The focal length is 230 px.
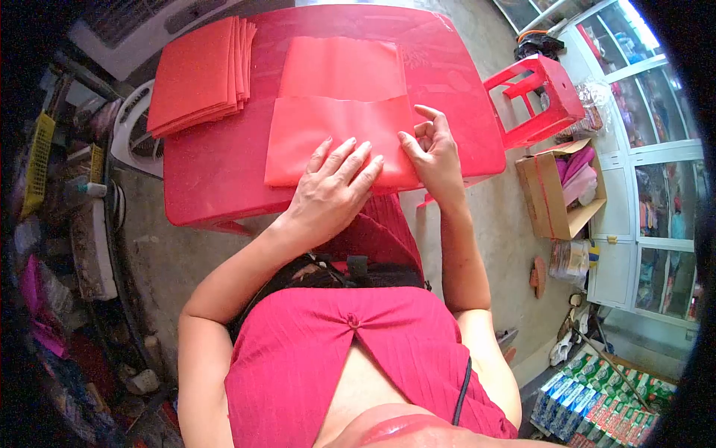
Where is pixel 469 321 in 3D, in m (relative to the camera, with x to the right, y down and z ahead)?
(0.168, 0.140, 0.309)

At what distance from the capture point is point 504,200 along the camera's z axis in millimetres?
946

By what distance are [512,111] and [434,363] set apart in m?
1.46

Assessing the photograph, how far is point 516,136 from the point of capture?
0.78 meters

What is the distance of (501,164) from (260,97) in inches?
17.66

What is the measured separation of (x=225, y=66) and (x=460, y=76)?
1.427 ft

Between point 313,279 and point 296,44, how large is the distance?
0.41 meters

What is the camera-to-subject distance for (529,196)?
917 millimetres

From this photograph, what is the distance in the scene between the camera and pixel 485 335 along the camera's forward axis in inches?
11.03

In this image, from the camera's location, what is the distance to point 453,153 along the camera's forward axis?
26.7 centimetres

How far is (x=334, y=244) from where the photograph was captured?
39.5 centimetres

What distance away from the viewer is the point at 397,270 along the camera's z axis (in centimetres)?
43.9

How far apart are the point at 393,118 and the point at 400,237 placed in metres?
0.24

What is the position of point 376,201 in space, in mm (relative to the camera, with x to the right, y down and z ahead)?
(32, -60, 471)

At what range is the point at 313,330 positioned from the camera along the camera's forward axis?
19.9 centimetres

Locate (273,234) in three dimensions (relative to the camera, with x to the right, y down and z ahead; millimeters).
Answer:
(-106, 4, 265)

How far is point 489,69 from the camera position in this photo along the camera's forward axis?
3.048 feet
